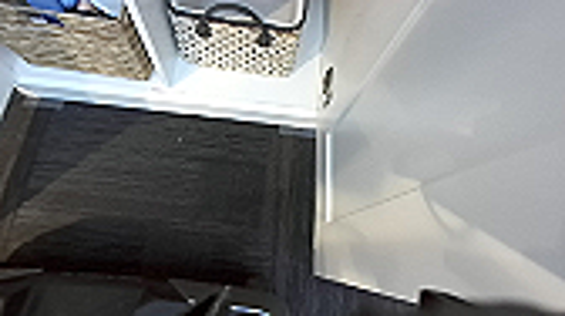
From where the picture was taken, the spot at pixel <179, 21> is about 63.7 centimetres away.
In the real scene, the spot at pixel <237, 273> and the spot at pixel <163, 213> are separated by 24.1 centimetres, point to point.
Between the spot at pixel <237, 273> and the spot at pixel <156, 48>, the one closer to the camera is the spot at pixel <156, 48>.
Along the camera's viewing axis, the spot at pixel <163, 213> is 74.7 centimetres out.
